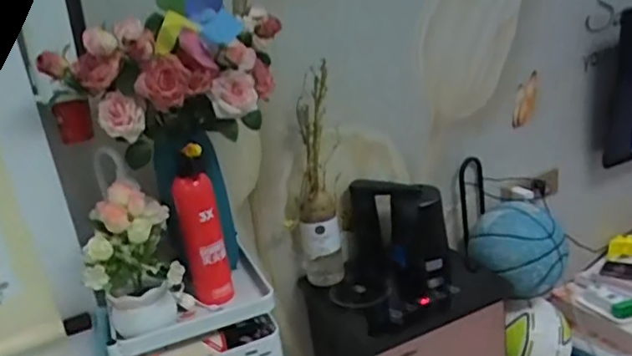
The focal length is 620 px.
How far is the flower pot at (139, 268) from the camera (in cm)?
99.2
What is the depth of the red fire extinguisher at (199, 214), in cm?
106.4
